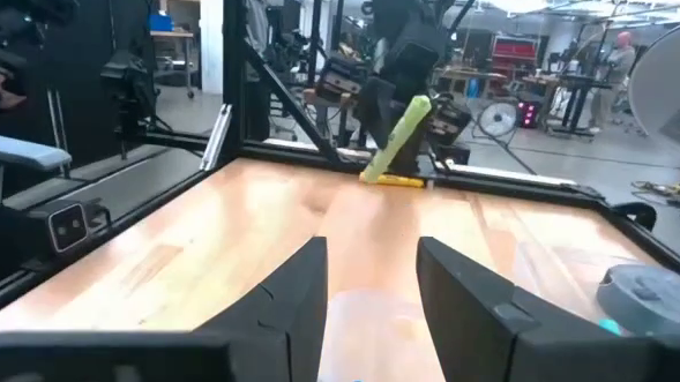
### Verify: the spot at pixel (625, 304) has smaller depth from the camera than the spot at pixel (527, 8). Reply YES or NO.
YES

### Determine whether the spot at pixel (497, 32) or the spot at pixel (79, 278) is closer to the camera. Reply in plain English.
Depth-wise, of the spot at pixel (497, 32) and the spot at pixel (79, 278), the nearer is the spot at pixel (79, 278).

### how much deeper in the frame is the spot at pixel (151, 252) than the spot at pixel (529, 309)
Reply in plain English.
Subtracting the depth of the spot at pixel (529, 309) from that of the spot at pixel (151, 252) gives 36.8 cm.

